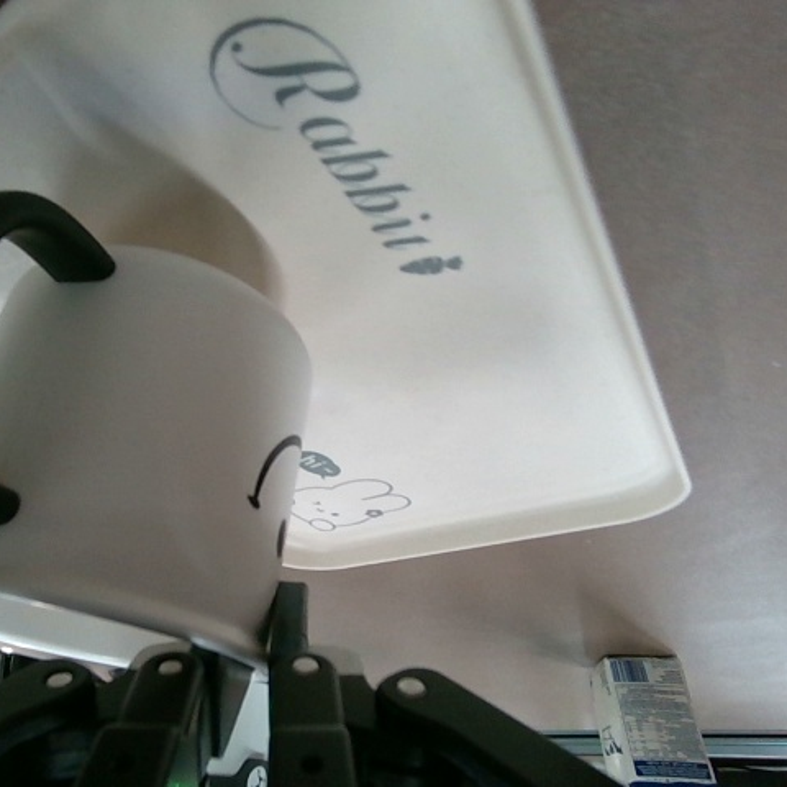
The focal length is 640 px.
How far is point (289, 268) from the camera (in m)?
0.184
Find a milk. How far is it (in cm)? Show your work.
Pixel: (651, 718)
Edge pixels: (599, 731), (695, 715)
Apparent size = √((695 − 599)² + (731 − 715)²) = 97 px
True size ≈ 8.8 cm
Depth = focal length × true size ÷ apparent size = 640 × 8.8 ÷ 97 = 58.1 cm
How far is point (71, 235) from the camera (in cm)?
12.2
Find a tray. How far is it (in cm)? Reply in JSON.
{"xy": [476, 328], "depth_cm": 20.3}
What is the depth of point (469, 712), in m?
0.103
